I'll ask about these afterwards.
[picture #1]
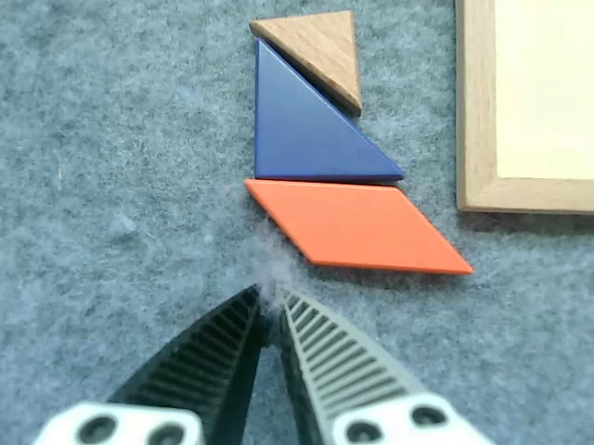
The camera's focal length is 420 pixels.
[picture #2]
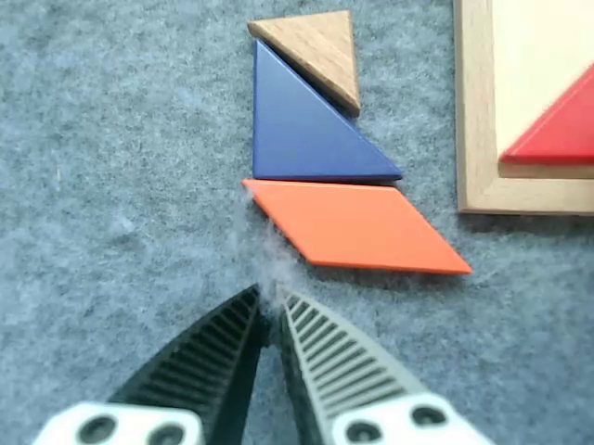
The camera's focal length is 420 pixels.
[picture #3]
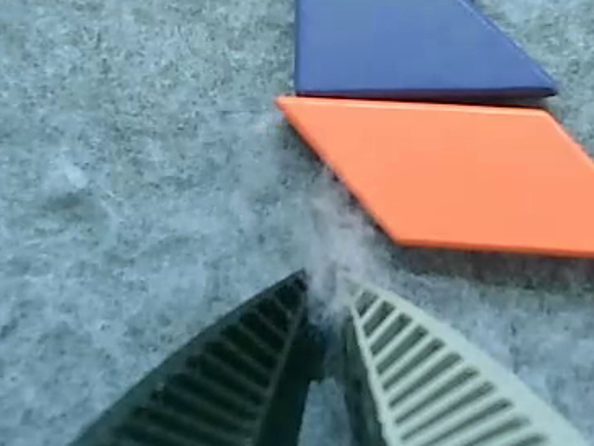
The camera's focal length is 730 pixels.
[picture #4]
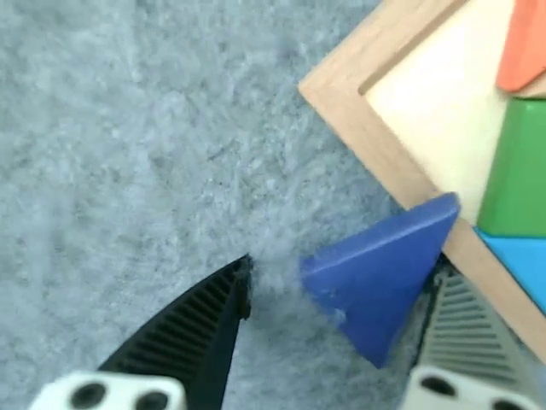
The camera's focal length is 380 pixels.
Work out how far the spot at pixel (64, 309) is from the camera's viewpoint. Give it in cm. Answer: 12.4
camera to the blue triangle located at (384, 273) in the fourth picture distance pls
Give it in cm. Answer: 10.4
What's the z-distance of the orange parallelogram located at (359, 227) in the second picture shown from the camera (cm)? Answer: 12.5
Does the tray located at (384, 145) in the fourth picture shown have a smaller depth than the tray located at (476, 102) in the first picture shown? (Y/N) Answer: Y
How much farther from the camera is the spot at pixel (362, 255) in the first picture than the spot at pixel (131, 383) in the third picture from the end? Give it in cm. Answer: 3.8
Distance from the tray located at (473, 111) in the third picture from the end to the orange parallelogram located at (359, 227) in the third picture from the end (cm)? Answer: 5.1
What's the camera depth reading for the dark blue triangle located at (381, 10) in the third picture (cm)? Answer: 12.7
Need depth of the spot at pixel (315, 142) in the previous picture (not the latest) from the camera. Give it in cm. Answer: 12.8
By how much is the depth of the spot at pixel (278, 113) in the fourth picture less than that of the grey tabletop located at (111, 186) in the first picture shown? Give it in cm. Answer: 4.3
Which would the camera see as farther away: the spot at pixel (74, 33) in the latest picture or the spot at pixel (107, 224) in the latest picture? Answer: spot at pixel (107, 224) in the latest picture
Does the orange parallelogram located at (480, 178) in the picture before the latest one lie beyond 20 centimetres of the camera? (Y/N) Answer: N
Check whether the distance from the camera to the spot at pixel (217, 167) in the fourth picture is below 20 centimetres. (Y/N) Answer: Y
